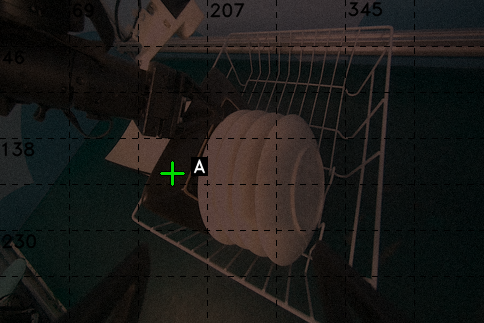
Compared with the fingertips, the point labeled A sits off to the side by 2.4 in to the left.
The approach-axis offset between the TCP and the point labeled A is 4.5 in.
